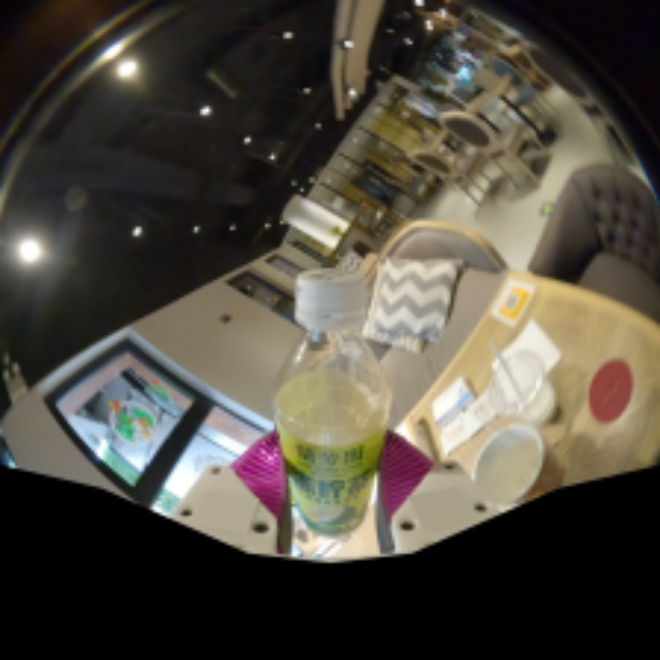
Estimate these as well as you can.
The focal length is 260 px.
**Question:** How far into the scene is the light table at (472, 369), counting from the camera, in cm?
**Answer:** 48.7

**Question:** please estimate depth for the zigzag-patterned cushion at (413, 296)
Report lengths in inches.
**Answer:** 45.5

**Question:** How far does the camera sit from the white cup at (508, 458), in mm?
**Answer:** 209

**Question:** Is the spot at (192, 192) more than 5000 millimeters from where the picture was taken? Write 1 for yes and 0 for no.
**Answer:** 0

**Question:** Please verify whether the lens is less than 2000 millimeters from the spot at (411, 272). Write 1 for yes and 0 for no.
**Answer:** 1

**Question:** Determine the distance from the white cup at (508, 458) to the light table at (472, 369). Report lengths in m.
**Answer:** 0.302

